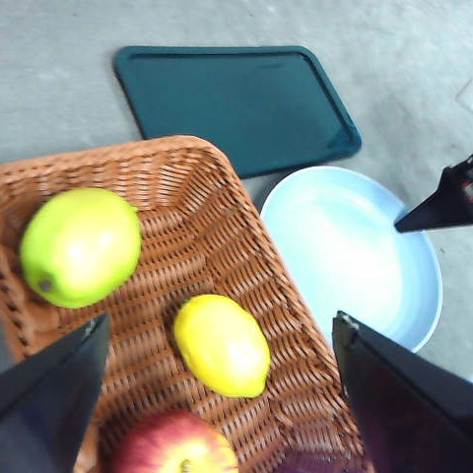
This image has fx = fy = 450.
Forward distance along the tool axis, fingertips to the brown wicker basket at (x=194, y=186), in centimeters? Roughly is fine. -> 27 centimeters
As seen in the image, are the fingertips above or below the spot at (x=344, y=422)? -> above
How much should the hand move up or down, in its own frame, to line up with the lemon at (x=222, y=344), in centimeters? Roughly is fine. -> down by 10 centimeters
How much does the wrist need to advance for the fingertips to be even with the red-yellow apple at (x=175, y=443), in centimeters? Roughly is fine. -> 10 centimeters
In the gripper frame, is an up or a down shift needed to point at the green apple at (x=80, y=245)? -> down
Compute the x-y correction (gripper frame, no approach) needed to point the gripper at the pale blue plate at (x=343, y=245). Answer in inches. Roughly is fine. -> right by 5 inches, down by 4 inches
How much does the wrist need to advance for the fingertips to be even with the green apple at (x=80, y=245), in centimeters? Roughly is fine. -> 15 centimeters
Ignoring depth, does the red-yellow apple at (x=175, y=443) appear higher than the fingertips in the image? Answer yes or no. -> no
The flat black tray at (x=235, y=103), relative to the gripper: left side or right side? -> right
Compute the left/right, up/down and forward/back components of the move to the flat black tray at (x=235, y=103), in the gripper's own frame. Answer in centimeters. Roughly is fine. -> right by 1 centimeter, up by 4 centimeters, forward by 41 centimeters
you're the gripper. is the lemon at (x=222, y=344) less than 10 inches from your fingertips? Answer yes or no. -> yes
